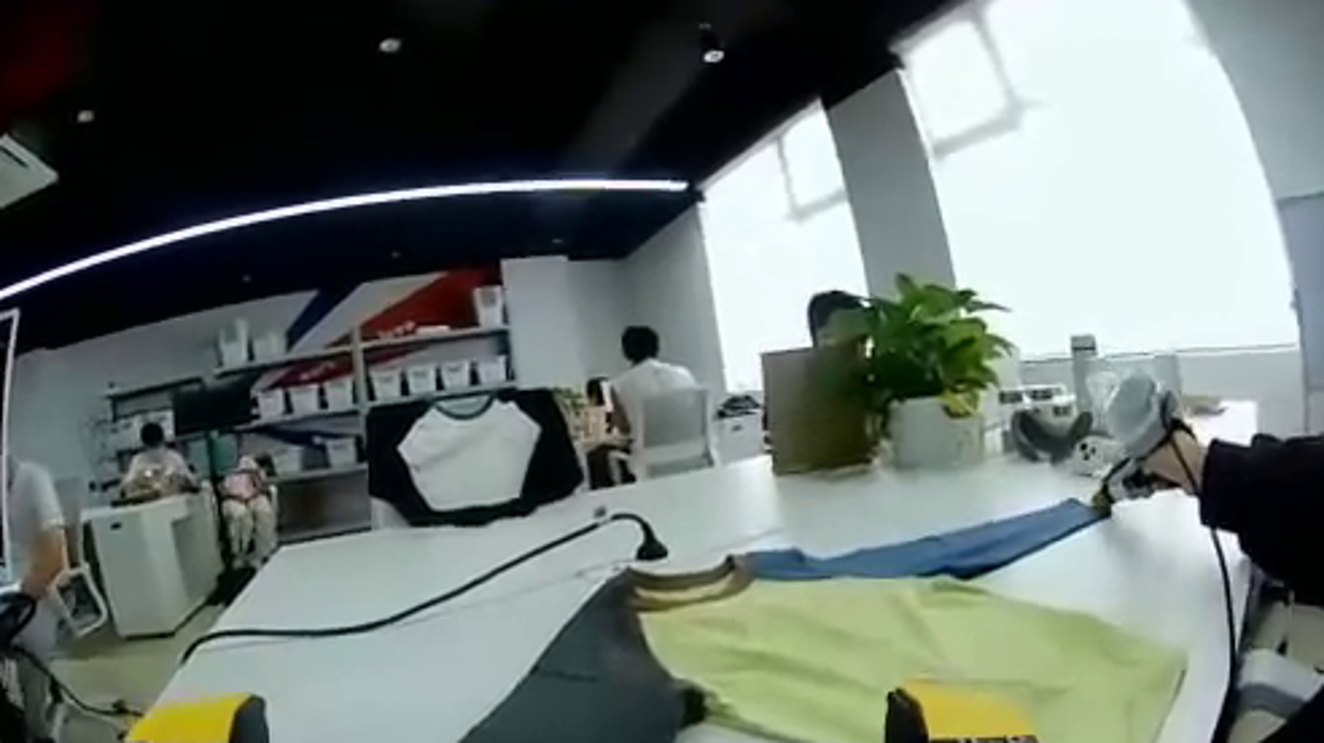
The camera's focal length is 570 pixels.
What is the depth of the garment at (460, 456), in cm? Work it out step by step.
Physical size ≈ 28.2 cm
Endpoints: (408, 462), (532, 450)
Apparent size = √((532 - 408)² + (462 - 450)²) = 125 px
Distance from the camera = focal length × physical size / apparent size = 570 × 28.2 / 125 = 128.6 cm
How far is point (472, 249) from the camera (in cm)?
531.4
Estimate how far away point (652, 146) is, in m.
3.699
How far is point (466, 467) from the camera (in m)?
1.239
